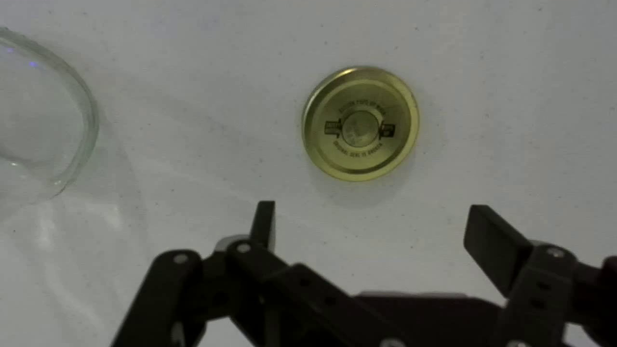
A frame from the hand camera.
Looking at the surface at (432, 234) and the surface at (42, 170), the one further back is the surface at (432, 234).
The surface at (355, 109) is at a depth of 19.7cm.
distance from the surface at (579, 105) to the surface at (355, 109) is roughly 13.8cm
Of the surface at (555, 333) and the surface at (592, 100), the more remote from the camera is the surface at (592, 100).
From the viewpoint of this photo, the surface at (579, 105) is 21.3cm away.
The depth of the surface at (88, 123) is 20.0cm.
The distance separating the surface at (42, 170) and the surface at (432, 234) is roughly 25.1cm.
